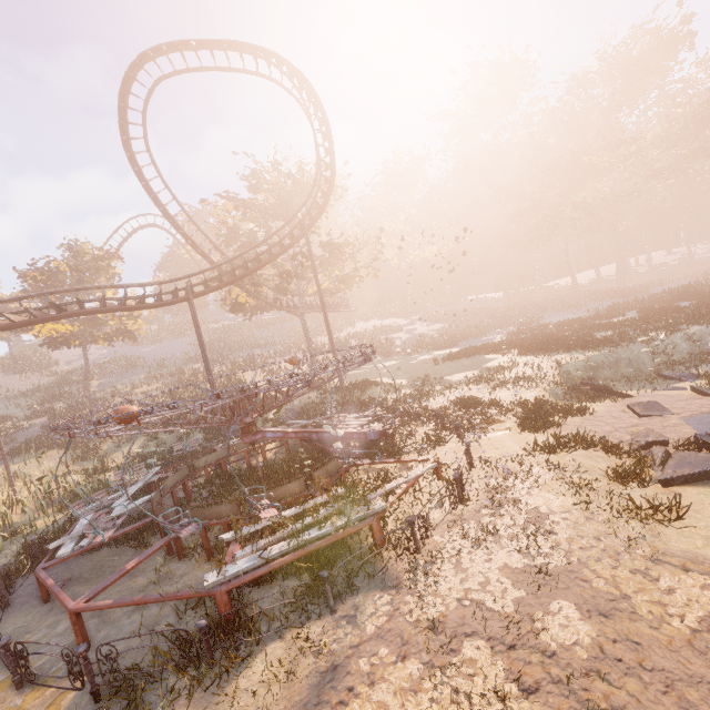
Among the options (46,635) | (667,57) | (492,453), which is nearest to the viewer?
(46,635)

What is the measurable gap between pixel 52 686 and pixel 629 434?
1471 cm

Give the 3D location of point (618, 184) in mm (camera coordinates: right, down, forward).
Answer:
(46967, -30355, 63281)

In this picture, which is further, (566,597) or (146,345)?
(146,345)

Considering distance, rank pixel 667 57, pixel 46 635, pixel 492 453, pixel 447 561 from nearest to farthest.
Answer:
pixel 447 561
pixel 46 635
pixel 492 453
pixel 667 57

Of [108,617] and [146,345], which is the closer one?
[108,617]

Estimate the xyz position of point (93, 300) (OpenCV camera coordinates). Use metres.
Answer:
(-13.75, -2.89, 18.69)

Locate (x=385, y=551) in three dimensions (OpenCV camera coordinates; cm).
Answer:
(64, 412, 742)

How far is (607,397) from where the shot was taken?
14.1 meters

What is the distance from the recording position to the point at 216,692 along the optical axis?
5.14 meters

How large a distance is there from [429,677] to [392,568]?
7.55 feet

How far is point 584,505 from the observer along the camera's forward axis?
7531 millimetres

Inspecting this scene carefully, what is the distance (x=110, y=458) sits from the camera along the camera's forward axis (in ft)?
76.9

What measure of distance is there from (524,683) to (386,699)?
5.56 ft

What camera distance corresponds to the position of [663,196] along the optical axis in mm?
67812

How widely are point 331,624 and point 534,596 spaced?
3.27 meters

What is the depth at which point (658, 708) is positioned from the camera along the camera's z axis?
3.90 meters

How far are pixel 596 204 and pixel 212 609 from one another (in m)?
67.4

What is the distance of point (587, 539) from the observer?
6473 mm

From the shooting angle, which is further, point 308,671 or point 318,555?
point 318,555

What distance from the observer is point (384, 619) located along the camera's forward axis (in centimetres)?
568

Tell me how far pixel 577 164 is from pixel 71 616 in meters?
63.8

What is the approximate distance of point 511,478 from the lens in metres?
9.08
